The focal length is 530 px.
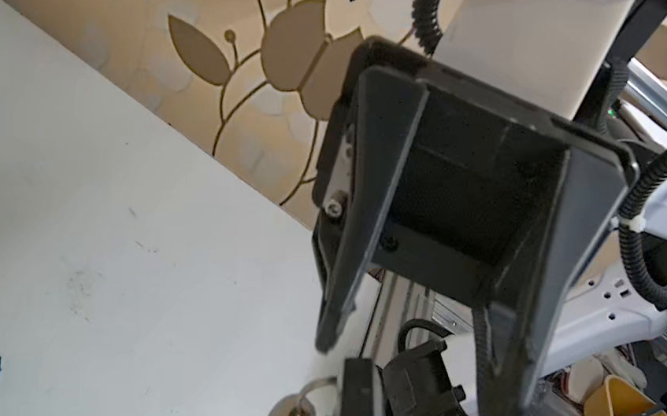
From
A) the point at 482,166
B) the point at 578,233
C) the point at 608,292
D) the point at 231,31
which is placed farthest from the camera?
the point at 231,31

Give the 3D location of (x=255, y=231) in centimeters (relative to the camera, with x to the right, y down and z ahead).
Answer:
(-10.2, 3.1, 70.6)

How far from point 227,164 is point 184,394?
0.41 meters

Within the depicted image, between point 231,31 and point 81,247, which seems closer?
point 81,247

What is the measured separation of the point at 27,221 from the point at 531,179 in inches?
20.57

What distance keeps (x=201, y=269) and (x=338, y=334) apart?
0.51 meters

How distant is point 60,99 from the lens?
676 millimetres

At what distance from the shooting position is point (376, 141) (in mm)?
150

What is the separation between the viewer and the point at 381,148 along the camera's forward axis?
149 millimetres

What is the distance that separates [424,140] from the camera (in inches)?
6.87

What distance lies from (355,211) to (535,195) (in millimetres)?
68

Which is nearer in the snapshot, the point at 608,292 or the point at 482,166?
the point at 482,166

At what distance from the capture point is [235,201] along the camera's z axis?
720mm

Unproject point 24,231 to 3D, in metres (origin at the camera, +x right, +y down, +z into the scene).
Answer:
(-0.301, 0.023, 0.532)

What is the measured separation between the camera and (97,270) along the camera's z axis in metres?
0.55

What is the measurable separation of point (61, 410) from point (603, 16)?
1.536 feet

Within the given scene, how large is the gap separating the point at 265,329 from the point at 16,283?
0.25 meters

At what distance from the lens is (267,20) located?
72.6 centimetres

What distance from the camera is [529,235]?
0.508 feet

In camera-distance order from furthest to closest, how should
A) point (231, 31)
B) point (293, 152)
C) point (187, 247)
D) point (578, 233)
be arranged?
1. point (293, 152)
2. point (231, 31)
3. point (187, 247)
4. point (578, 233)

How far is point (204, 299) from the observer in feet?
1.94

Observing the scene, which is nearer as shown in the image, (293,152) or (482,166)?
(482,166)

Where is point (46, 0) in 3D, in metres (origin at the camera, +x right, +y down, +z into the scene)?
(-0.416, -0.282, 0.805)
